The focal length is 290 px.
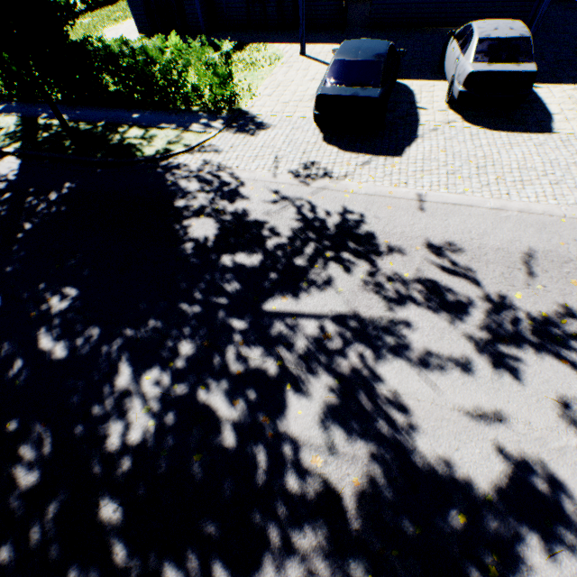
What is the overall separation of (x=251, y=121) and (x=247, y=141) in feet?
4.29

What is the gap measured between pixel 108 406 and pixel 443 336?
506cm

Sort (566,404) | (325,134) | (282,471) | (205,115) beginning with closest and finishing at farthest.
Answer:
(282,471) < (566,404) < (325,134) < (205,115)

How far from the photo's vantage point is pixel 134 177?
7.65 m

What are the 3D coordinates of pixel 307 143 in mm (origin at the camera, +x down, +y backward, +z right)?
(-4016, -8008, 538)

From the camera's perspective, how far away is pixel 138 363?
4.50m

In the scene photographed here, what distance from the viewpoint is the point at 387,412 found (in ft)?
12.7

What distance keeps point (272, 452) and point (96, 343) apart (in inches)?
133

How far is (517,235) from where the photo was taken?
18.2 feet

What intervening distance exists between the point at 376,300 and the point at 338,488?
9.11 feet

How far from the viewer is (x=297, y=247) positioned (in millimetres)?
5754

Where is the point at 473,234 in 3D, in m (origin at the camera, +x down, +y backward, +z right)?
(-1.05, -5.65, 3.63)

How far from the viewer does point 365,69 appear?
288 inches

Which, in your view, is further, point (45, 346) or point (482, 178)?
point (482, 178)

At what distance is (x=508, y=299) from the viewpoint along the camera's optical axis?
4750 mm

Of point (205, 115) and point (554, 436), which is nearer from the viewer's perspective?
point (554, 436)

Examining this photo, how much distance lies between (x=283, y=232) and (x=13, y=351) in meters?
5.14

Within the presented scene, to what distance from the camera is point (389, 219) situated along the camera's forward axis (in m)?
6.07

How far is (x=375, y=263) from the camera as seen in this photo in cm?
539

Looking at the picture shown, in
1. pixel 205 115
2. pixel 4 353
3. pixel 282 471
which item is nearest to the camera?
pixel 282 471

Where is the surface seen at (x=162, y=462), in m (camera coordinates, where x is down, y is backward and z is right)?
(2.23, -3.68, -1.60)

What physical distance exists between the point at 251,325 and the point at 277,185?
3.86 m

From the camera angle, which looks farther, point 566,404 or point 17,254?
point 17,254
